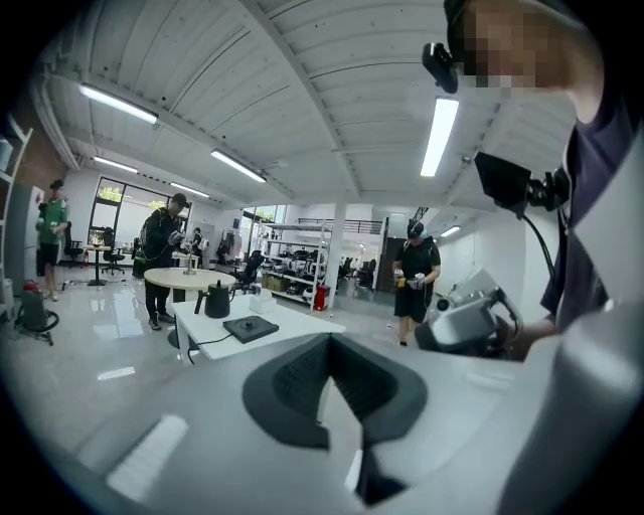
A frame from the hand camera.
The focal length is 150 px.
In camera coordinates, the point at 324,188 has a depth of 3658 mm.
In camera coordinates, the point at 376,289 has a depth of 5229 mm.
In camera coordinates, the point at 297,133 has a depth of 1846 mm.
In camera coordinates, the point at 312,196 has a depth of 3934 mm.
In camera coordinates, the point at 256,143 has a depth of 2059 mm.
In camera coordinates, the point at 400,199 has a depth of 3105 mm.
